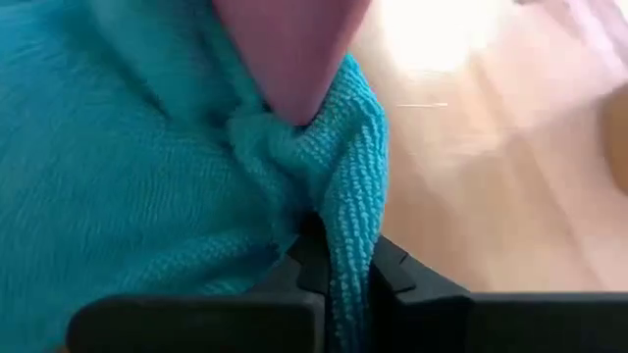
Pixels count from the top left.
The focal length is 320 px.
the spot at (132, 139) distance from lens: 0.102 m
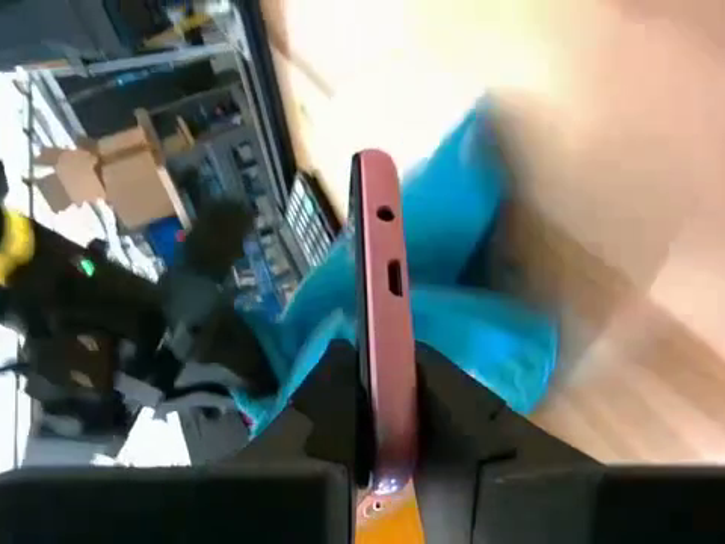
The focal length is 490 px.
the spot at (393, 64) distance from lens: 0.302 m
